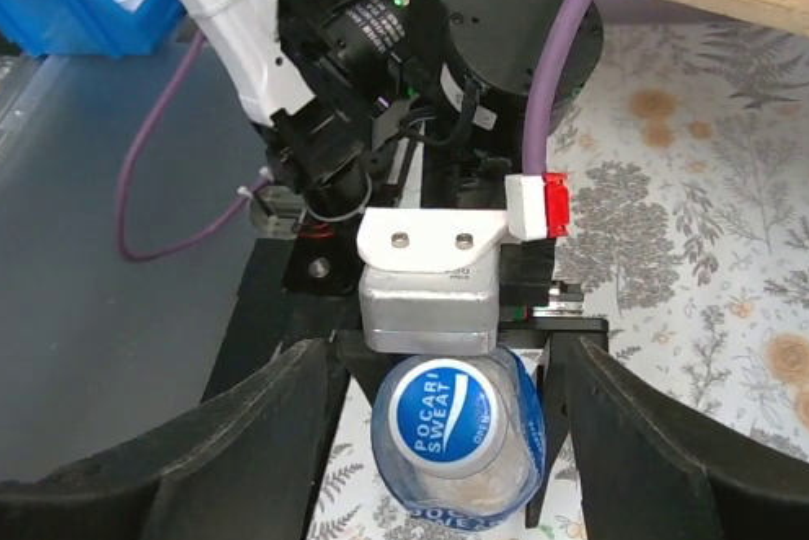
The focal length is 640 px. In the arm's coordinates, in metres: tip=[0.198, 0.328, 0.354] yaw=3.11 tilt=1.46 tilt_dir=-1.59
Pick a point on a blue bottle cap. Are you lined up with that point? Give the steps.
Blue bottle cap: pixel (447, 426)
Going straight down, the gripper lands at: (454, 382)
Offset right in the image ≈ -0.003 m
Offset up in the image ≈ -0.010 m
Image right, in the arm's axes = (cos(yaw), sin(yaw)) = (cos(3.11), sin(3.11)) = (-1.000, 0.032)
Image up, in the arm's axes = (-sin(yaw), cos(yaw)) = (-0.032, -1.000)
Move = offset right × image right + offset up × image up = -0.003 × (-1.000, 0.032) + (-0.010) × (-0.032, -1.000) = (0.003, 0.010) m
Target = tip + move = (0.198, 0.328) + (0.003, 0.010) = (0.201, 0.338) m
Length of the move = √(0.003² + 0.010²) = 0.010 m
Lined up (within 0.02 m)? 0.010 < 0.02, so yes
